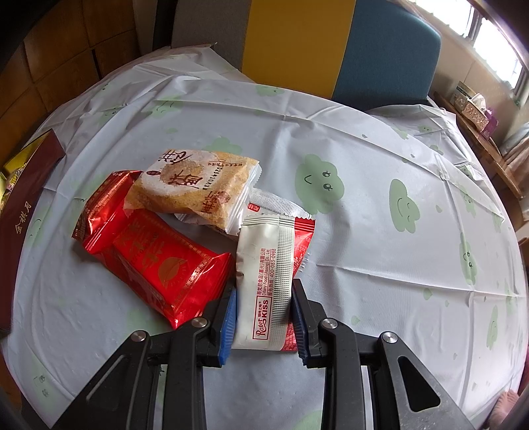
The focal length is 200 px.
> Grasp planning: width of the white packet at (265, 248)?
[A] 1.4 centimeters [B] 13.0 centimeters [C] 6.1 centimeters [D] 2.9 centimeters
D
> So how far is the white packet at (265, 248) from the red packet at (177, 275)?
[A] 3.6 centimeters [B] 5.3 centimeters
B
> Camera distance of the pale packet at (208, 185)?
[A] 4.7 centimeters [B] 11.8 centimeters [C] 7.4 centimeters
B
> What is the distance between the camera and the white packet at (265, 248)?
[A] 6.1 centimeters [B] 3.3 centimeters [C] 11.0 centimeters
C
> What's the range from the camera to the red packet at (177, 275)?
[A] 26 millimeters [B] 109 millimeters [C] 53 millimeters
B
